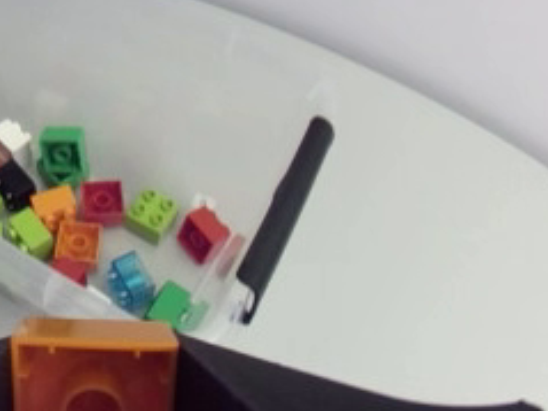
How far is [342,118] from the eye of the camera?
53.9cm

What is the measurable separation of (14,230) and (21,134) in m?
0.090

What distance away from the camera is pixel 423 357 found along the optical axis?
42.0 centimetres

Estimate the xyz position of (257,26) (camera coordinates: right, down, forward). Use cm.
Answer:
(-1.0, -20.8, 59.2)

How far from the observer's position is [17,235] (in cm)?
34.1

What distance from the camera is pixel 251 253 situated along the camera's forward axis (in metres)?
0.214

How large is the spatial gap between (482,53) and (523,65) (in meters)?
0.053

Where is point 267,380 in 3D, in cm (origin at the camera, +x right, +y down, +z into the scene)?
(0.0, 2.4, 7.0)

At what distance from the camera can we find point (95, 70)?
33.8 cm

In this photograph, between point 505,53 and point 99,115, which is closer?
point 99,115

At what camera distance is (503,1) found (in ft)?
1.615

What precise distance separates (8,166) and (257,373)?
355mm

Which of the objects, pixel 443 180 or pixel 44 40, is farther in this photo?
pixel 443 180

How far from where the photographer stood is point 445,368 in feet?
1.379

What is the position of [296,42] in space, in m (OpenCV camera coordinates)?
(0.034, -0.186, 0.591)

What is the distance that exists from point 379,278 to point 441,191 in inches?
5.35

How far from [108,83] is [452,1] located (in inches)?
15.09

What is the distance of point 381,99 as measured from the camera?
573 mm

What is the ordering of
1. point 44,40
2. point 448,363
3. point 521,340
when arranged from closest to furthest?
point 44,40 → point 448,363 → point 521,340

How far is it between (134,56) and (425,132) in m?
0.358

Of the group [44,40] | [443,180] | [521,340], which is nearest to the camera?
[44,40]

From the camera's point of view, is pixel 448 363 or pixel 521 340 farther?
pixel 521 340

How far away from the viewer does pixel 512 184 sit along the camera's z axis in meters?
0.568
